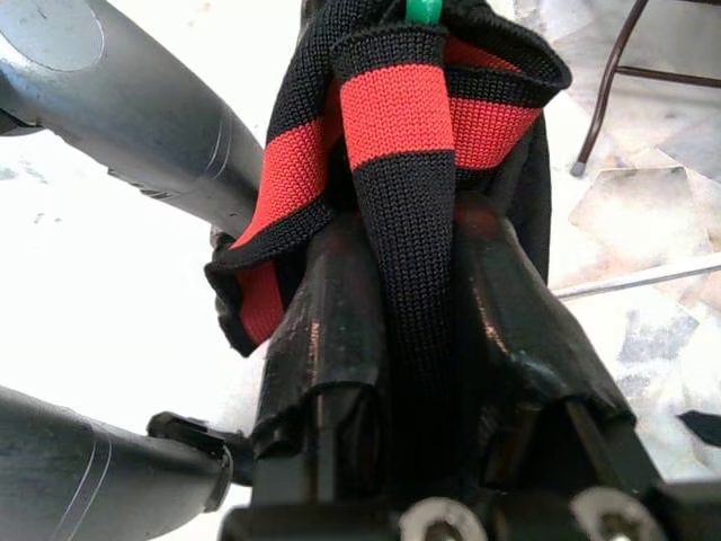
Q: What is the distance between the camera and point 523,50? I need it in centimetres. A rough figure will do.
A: 8 centimetres.
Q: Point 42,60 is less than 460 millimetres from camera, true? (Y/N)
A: Y.
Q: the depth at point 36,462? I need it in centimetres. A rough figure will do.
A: 25 centimetres.
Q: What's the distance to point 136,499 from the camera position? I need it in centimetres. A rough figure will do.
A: 31 centimetres.
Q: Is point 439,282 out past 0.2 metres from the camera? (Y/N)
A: N.
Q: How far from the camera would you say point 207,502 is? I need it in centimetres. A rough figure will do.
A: 42 centimetres.
